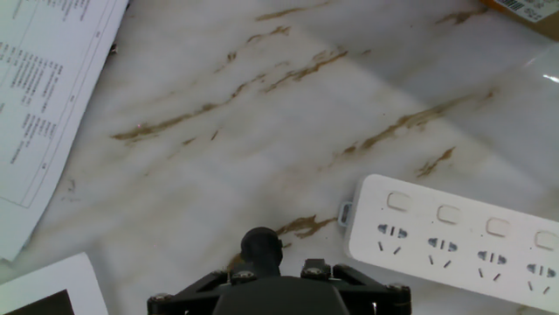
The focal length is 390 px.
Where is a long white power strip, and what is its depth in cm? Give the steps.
Pixel: (476, 246)
Edge pixels: (448, 284), (470, 200)
Apparent size = √((470 - 448)² + (284 - 200)²) = 87 px
True size ≈ 7.1 cm
Depth = focal length × true size / apparent size = 390 × 7.1 / 87 = 31.8 cm
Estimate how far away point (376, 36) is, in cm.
37.9
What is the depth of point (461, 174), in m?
0.361
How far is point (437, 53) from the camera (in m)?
0.378
